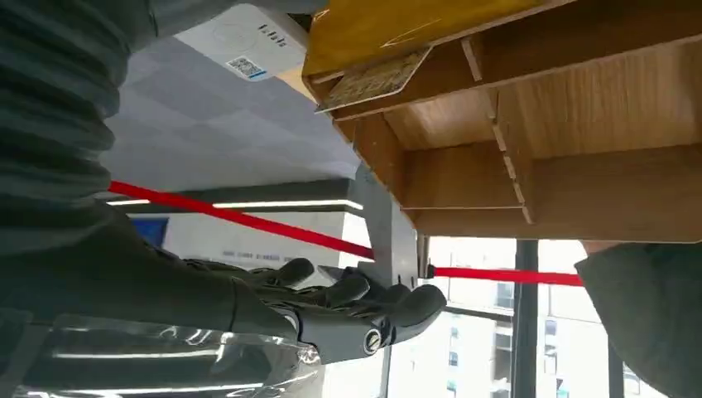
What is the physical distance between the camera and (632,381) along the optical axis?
262.1 centimetres

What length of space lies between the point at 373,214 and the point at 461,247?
7.754ft

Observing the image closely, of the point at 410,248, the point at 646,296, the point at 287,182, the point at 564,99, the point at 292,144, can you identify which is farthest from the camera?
the point at 287,182

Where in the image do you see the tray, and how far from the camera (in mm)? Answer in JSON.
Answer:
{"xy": [530, 109], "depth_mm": 235}

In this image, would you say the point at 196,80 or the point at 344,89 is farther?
the point at 196,80

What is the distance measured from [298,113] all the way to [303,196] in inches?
59.44

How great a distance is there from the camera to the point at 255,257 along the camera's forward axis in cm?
380.8

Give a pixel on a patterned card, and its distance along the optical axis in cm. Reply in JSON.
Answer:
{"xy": [376, 79], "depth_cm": 17.8}

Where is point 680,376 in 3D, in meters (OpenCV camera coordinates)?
(0.533, 0.284, 0.578)

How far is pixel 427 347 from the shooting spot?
137.51 inches

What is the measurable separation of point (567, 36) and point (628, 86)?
70mm

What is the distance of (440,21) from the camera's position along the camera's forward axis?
0.168m

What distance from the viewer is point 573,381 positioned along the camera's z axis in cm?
277.8

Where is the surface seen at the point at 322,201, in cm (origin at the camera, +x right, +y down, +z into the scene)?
(-28.5, -0.5, 351.1)

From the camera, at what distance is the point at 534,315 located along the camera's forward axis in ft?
9.839

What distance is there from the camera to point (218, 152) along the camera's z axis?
3.024m

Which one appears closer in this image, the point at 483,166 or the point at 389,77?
the point at 389,77

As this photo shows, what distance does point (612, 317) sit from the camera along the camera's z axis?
68.9cm

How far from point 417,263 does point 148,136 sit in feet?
8.069
